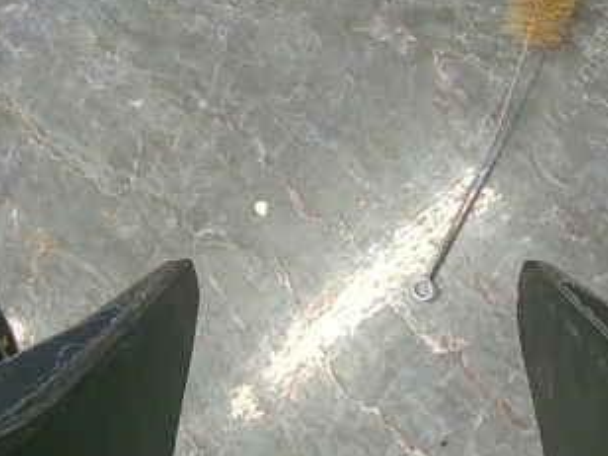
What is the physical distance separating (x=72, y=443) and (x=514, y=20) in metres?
0.260

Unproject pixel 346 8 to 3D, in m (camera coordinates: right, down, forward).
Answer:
(0.020, -0.102, 0.355)

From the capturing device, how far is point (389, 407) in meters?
0.309

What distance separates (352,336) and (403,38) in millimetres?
132

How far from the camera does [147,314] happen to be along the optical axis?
0.120 meters

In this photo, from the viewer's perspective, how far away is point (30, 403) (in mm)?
87

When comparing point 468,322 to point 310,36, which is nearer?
point 468,322

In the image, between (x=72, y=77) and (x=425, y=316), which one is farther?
(x=72, y=77)

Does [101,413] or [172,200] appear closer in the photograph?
[101,413]

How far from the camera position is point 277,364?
1.103 ft

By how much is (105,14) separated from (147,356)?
346 millimetres

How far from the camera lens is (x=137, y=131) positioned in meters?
0.399

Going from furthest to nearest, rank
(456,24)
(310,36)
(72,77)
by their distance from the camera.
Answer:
(72,77) > (310,36) > (456,24)

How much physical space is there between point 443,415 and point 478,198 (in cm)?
8.6

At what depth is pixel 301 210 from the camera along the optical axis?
34.5cm

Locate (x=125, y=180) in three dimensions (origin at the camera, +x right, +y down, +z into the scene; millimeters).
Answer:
(-89, -24, 396)

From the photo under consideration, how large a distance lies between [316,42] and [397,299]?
0.128 m

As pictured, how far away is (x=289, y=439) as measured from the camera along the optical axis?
32.7cm

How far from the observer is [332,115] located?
347mm

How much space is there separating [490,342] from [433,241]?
0.047m

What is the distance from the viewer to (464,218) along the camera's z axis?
309 mm

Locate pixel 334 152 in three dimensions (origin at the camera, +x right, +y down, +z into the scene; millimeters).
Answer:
(14, -34, 343)

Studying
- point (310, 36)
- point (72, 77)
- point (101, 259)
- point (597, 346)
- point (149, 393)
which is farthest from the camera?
point (72, 77)
